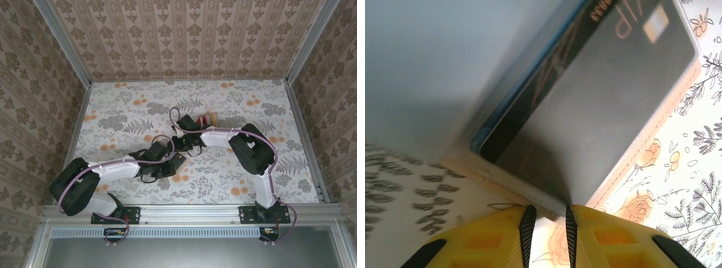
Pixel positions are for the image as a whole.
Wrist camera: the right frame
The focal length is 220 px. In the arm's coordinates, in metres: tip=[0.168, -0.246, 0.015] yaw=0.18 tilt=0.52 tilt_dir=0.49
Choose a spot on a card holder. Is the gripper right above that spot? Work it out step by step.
Card holder: pixel (624, 164)
Going straight down, the gripper lands at: (546, 210)
Error right in the picture ≈ 0.045 m
Error up in the picture ≈ 0.011 m
Picture right, in the arm's axes = (cos(yaw), sin(yaw)) = (cos(0.18), sin(0.18)) = (0.984, 0.179)
Picture up, in the arm's axes = (-sin(yaw), cos(yaw)) = (-0.179, 0.984)
Move = error right * picture right + error up * picture up = 0.045 * (0.984, 0.179) + 0.011 * (-0.179, 0.984) = (0.042, 0.019) m
Goal = tip + move = (0.168, -0.246) + (0.042, 0.019) = (0.210, -0.227) m
Distance to move = sqrt(0.042^2 + 0.019^2) = 0.046 m
Lined up (within 0.02 m)? 0.046 >= 0.02, so no
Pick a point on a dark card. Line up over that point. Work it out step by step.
Dark card: pixel (604, 112)
Going straight down, the gripper lands at: (546, 210)
Error right in the picture ≈ 0.029 m
Error up in the picture ≈ 0.041 m
Picture right, in the arm's axes = (cos(yaw), sin(yaw)) = (cos(0.18), sin(0.18)) = (0.984, 0.179)
Picture up, in the arm's axes = (-sin(yaw), cos(yaw)) = (-0.179, 0.984)
Move = error right * picture right + error up * picture up = 0.029 * (0.984, 0.179) + 0.041 * (-0.179, 0.984) = (0.021, 0.046) m
Goal = tip + move = (0.168, -0.246) + (0.021, 0.046) = (0.189, -0.200) m
Distance to move = sqrt(0.021^2 + 0.046^2) = 0.051 m
Already lined up (within 0.02 m)? 0.051 >= 0.02, so no
